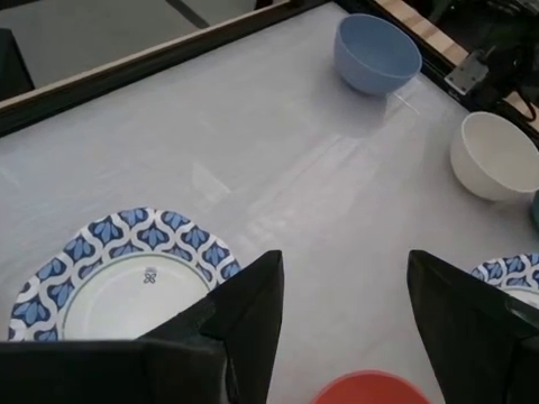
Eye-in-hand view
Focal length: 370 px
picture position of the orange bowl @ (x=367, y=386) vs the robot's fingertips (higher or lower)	lower
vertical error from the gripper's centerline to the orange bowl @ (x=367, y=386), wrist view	down: 21.6 cm
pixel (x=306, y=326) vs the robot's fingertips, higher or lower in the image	lower
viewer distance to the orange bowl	33.4 cm
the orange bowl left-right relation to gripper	right
